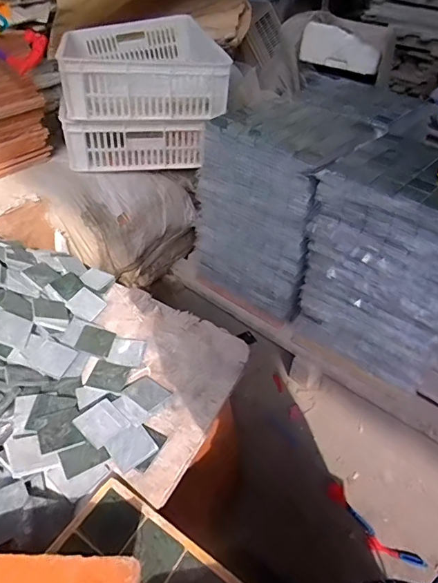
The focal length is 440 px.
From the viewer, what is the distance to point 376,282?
95.6cm

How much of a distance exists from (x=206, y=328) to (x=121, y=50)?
48.98 inches

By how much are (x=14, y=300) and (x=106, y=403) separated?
0.24m

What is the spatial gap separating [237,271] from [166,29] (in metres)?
0.92

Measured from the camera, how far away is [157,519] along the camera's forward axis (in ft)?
1.59

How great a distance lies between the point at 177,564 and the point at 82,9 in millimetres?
1629

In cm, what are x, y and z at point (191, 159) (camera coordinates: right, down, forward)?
(-7.9, -38.2, 124.2)

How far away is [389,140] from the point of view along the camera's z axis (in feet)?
3.61

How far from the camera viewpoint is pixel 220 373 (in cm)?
63.0

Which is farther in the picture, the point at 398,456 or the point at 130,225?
the point at 130,225

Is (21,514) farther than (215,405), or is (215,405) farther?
(215,405)

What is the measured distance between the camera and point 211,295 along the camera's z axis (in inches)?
53.65

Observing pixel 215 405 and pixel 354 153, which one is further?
pixel 354 153

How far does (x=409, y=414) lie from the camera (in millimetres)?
1070

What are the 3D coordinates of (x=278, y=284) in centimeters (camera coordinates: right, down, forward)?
(15.9, -2.1, 116.4)

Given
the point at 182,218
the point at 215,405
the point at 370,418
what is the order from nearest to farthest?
the point at 215,405 < the point at 370,418 < the point at 182,218

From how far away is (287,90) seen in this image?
6.501ft

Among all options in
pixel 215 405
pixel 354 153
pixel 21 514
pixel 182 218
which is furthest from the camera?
pixel 182 218

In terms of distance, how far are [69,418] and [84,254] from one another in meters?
0.65

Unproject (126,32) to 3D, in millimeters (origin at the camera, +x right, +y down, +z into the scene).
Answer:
(-320, -892, 1460)

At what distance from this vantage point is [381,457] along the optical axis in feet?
3.48

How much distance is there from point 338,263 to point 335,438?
445 mm

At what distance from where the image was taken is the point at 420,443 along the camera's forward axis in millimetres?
1087
